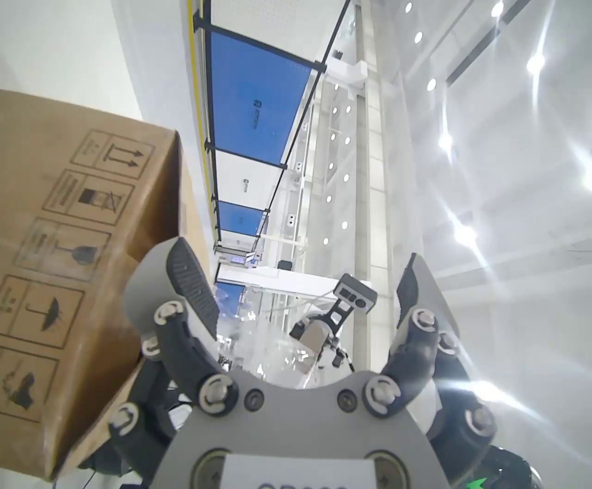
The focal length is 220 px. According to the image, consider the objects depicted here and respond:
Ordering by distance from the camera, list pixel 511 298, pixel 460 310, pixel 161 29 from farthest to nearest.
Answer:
pixel 460 310
pixel 511 298
pixel 161 29

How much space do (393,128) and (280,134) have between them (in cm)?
383.0

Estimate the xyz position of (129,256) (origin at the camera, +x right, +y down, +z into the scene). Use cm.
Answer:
(-11.4, 0.8, 14.3)

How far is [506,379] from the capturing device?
277.6cm

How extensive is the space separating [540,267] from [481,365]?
162.3cm

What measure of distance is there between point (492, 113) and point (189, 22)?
4.36 metres

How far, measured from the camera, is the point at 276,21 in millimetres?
1699

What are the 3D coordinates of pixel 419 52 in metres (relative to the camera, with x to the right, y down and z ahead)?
(2.659, -4.299, 4.630)

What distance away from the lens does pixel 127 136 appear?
0.16 meters

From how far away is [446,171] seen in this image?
4038mm

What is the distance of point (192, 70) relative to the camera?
1.95 m

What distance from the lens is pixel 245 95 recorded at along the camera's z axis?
227.4 centimetres

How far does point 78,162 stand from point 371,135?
243.64 inches

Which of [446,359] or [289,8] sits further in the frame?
[289,8]

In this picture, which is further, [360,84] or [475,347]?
[360,84]

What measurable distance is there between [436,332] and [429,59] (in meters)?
6.54

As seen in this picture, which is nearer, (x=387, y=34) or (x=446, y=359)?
(x=446, y=359)

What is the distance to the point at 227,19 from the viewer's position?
66.74 inches

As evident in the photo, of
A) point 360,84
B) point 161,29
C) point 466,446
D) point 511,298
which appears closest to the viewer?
point 466,446

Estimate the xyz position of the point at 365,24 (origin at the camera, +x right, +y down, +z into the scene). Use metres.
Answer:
(1.715, -5.861, 5.508)

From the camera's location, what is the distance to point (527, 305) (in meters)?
2.71

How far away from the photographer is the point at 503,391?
2.77m

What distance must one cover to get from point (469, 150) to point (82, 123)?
492.0cm
